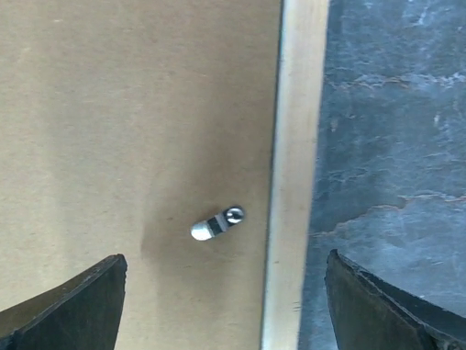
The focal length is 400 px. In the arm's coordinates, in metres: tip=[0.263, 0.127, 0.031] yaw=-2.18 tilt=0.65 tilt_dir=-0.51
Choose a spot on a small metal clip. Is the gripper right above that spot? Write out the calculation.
Small metal clip: pixel (210, 228)
Where the gripper would land: (229, 243)
Error right in the image ≈ -0.006 m
Error up in the image ≈ 0.009 m
Image right, in the arm's axes = (cos(yaw), sin(yaw)) = (cos(-2.18), sin(-2.18)) = (-0.572, -0.820)
Image up, in the arm's axes = (-sin(yaw), cos(yaw)) = (0.820, -0.572)
Move = error right × image right + error up × image up = -0.006 × (-0.572, -0.820) + 0.009 × (0.820, -0.572) = (0.011, 0.000) m
New position = tip + move = (0.263, 0.127) + (0.011, 0.000) = (0.274, 0.127) m
Length of the move = √(0.011² + 0.000²) = 0.011 m
Lined up (within 0.02 m)? 0.011 < 0.02, so yes
